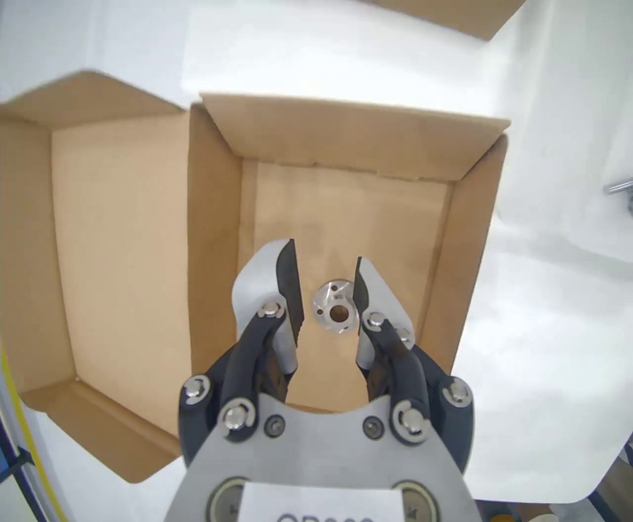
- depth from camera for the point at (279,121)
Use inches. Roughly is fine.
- 6in
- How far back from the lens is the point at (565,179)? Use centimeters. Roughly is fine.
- 20cm
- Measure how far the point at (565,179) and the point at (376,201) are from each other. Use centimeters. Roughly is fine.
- 17cm
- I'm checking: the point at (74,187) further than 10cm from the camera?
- yes
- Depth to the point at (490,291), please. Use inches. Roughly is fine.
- 9in
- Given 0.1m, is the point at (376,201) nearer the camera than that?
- no
